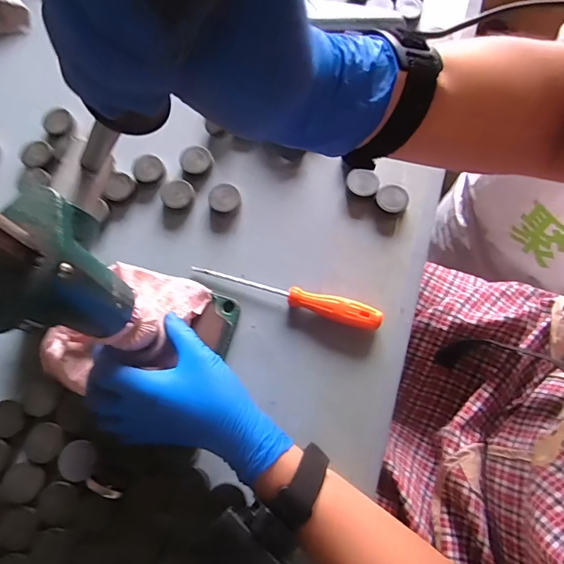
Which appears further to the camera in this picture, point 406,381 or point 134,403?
point 406,381

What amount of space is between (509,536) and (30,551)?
1.318 ft

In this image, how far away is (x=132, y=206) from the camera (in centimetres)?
46.8

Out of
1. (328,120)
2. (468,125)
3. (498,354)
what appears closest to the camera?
(328,120)

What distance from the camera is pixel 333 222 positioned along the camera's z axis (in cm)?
45.5

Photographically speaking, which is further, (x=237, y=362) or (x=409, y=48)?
(x=237, y=362)

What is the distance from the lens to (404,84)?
0.22 m

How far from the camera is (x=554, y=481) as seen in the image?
11.24 inches

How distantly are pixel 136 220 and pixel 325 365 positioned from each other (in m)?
0.25

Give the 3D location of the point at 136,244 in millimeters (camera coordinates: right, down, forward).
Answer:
(-150, -38, 455)

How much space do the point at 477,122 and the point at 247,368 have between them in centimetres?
27.3

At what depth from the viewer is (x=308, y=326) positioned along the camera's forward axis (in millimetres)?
417

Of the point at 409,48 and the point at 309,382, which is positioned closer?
the point at 409,48

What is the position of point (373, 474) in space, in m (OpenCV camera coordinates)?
(0.081, 0.170, 0.377)

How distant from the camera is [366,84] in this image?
20.6 centimetres

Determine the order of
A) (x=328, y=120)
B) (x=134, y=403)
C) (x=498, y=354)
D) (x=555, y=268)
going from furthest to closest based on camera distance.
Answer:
(x=555, y=268)
(x=498, y=354)
(x=134, y=403)
(x=328, y=120)

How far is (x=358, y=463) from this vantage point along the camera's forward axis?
377 mm

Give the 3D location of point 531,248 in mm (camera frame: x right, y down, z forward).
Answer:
(390, -52, 674)

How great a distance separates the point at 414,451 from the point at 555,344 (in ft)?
0.60

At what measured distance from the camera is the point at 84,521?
35.4 cm

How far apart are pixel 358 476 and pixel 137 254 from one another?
303mm

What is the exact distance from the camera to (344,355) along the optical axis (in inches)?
16.02

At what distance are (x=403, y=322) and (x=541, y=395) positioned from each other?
14.7 centimetres
